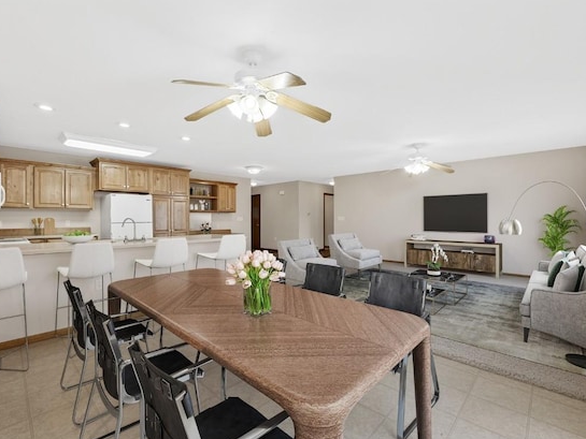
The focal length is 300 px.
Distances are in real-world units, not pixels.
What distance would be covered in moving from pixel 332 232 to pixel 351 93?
25.7 ft

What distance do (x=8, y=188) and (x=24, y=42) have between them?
3566mm

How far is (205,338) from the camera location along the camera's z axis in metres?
1.35

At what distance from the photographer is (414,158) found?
5.23 metres

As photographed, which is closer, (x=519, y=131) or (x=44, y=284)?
(x=44, y=284)

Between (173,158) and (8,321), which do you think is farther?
(173,158)

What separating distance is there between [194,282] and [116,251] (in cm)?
170

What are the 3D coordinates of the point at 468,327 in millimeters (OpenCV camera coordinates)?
(1912, 1191, 3403)

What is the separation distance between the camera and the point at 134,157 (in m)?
5.39

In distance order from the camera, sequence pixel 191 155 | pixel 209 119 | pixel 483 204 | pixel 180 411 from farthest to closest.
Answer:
pixel 483 204 → pixel 191 155 → pixel 209 119 → pixel 180 411

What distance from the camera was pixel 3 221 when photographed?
15.0ft

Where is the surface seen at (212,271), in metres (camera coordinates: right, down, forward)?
(-0.81, 0.51, 2.93)

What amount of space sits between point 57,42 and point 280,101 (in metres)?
1.58

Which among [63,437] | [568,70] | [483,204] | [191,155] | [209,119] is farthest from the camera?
[483,204]

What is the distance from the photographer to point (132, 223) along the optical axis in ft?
17.7

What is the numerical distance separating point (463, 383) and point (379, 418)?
2.74ft

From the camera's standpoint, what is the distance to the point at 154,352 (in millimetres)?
1618

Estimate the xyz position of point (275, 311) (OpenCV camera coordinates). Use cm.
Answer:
(-11, 54, 175)

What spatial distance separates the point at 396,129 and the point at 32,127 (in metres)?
4.81

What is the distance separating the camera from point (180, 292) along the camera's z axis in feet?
6.98

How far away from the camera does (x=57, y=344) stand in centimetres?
288

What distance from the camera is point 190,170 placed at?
21.7ft

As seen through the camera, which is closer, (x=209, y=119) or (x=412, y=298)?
(x=412, y=298)
